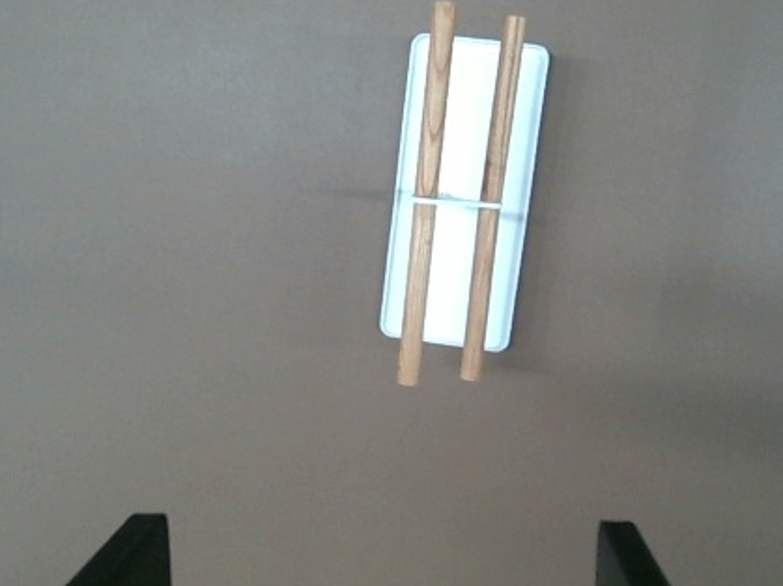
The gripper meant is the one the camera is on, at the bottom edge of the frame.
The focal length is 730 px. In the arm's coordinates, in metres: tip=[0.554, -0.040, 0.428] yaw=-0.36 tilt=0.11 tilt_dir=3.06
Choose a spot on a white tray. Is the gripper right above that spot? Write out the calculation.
White tray: at (475, 56)
Going straight down, the gripper lands at: (467, 321)
Offset right in the image ≈ 0.005 m
Offset up in the image ≈ 0.188 m
Image right, in the arm's axes = (cos(yaw), sin(yaw)) = (cos(-0.36), sin(-0.36)) = (0.936, -0.352)
Image up, in the arm's axes = (-sin(yaw), cos(yaw)) = (0.352, 0.936)
Move = offset right × image right + offset up × image up = 0.005 × (0.936, -0.352) + 0.188 × (0.352, 0.936) = (0.071, 0.174) m
Goal = tip + move = (0.554, -0.040) + (0.071, 0.174) = (0.625, 0.134) m
Distance to move = √(0.071² + 0.174²) = 0.188 m
Lined up (within 0.02 m)? 0.188 ≥ 0.02, so no
